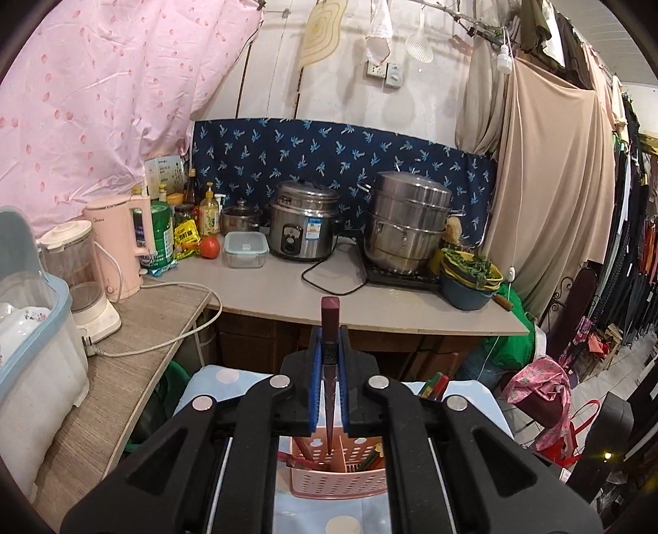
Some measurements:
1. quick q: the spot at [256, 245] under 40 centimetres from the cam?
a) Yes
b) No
b
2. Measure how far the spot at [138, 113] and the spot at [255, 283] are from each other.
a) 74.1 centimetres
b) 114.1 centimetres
a
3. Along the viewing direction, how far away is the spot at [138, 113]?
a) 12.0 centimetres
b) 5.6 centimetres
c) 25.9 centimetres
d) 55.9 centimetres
d
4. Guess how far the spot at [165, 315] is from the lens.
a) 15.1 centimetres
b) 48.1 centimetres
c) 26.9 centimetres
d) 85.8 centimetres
b
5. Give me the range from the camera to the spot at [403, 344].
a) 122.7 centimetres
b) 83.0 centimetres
b
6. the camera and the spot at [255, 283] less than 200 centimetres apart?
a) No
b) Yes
b
